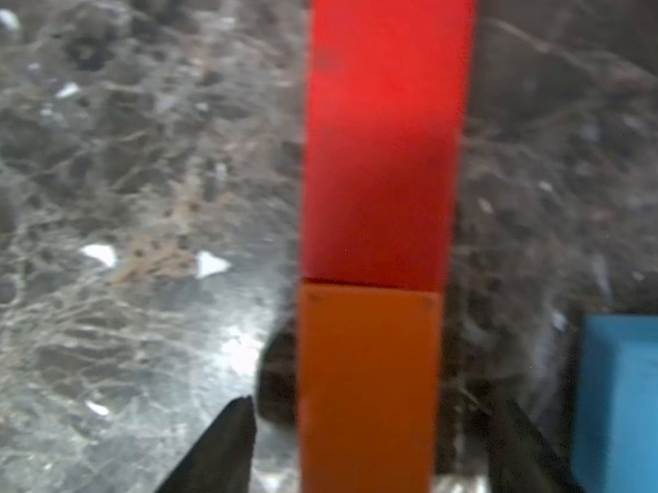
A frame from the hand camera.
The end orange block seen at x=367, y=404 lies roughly 1.5 cm from the fingertips.
